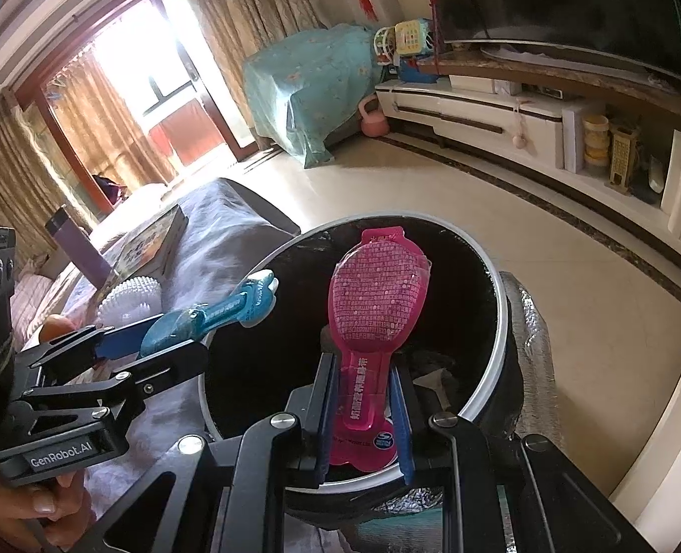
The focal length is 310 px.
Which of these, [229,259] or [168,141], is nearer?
[229,259]

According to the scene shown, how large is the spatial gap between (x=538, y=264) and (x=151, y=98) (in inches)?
151.90

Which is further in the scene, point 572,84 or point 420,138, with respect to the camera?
point 420,138

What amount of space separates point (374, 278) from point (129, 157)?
151.28 inches

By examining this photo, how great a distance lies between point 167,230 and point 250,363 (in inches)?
11.89

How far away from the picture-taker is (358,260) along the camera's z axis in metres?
0.104

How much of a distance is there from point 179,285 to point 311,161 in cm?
155.8

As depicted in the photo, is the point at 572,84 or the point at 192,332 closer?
the point at 192,332

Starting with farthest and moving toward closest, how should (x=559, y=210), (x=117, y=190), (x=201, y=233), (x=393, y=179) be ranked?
(x=117, y=190)
(x=393, y=179)
(x=559, y=210)
(x=201, y=233)

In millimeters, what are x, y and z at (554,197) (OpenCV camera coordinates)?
(721, -275, 837)

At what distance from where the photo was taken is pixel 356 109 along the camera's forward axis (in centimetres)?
161.6

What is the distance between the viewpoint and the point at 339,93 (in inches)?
60.13

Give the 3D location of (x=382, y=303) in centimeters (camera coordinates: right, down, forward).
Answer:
(1.3, 0.8, 9.4)

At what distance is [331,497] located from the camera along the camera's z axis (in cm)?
10.5

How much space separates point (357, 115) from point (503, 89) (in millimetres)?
1012

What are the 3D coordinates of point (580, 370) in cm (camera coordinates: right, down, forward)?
(51.1, 20.0, 48.6)

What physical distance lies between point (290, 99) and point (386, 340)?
5.706 feet

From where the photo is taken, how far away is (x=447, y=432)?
2.65 inches

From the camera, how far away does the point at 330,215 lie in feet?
4.249

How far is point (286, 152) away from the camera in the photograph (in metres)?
2.138

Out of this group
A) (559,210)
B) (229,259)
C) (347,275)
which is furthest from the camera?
(559,210)

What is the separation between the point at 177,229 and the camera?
43.4 cm

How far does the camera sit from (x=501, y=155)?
98.6cm
